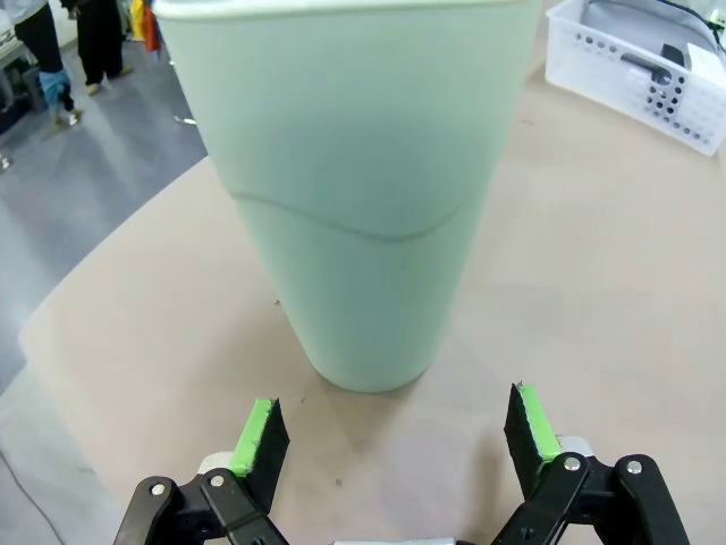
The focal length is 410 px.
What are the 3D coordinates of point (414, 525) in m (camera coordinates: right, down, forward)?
(0.021, 0.099, 0.144)

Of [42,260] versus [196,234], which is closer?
[196,234]

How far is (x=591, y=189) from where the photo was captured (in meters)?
0.258

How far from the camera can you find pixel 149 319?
0.689 feet

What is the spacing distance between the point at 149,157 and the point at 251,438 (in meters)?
2.051

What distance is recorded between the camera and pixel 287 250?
0.342 feet

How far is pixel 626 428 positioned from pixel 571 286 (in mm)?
85

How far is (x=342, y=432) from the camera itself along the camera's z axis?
0.170 meters

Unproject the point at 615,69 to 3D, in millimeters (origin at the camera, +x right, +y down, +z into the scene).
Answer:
(235, -195, 298)

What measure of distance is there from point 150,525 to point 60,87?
9.950ft

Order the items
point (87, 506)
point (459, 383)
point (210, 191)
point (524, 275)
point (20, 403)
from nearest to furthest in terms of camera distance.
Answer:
1. point (459, 383)
2. point (524, 275)
3. point (210, 191)
4. point (87, 506)
5. point (20, 403)

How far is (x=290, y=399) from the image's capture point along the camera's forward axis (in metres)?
0.180

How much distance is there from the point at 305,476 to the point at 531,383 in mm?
110

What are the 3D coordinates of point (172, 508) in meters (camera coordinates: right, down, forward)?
(-0.047, 0.056, 0.083)

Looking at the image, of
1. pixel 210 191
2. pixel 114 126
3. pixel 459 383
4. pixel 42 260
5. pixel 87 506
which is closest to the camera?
pixel 459 383

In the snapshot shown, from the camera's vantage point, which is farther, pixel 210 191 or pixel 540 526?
pixel 210 191

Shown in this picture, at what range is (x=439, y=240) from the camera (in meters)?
0.104

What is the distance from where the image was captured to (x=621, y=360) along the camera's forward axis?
18.0cm

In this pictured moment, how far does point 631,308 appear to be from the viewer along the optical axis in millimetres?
198

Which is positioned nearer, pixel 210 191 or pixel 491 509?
pixel 491 509

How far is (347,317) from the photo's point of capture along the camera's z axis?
126 mm

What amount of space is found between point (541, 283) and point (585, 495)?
0.146 meters

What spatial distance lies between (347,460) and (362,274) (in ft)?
0.314
